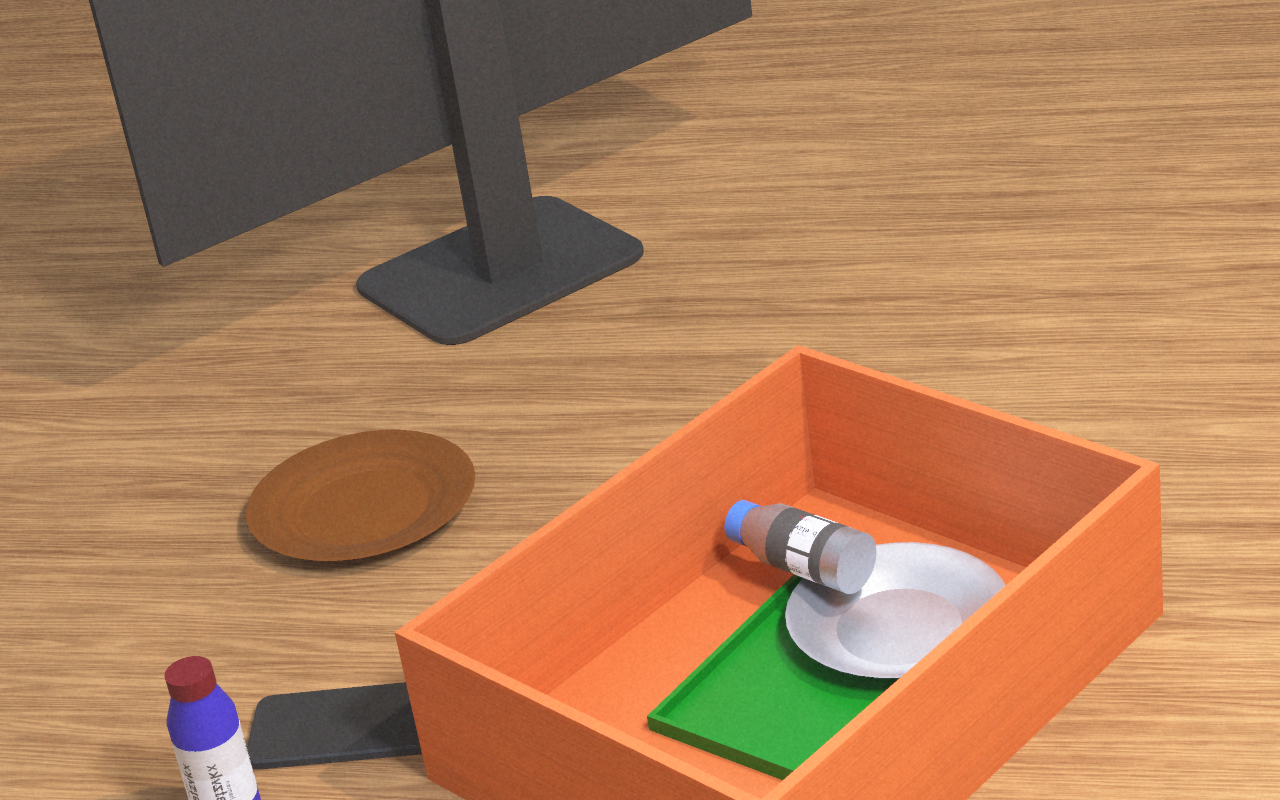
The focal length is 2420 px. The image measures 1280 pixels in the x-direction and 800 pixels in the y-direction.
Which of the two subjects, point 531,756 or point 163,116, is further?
point 163,116

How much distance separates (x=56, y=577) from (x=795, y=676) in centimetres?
59.1

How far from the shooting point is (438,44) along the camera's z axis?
2.012 meters

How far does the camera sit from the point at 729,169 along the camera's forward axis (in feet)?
7.451

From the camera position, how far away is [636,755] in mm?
1384

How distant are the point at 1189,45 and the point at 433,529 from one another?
1.005 meters

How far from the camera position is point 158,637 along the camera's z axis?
174.7 centimetres

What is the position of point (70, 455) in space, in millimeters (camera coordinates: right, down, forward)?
(-466, 45, 1982)

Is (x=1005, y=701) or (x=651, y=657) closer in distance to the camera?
(x=1005, y=701)

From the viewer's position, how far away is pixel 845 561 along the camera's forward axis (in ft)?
5.314

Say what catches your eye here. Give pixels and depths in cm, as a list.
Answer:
- plate (891, 609): 164.5 cm

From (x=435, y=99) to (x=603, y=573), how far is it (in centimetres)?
57.0

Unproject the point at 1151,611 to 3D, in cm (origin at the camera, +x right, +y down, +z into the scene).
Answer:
(33.9, 14.0, 160.6)

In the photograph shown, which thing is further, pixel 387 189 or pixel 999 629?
pixel 387 189

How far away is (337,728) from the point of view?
1.616 meters

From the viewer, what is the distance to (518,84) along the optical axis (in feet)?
6.856

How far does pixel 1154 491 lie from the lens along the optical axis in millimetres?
1562

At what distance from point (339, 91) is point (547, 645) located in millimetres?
587
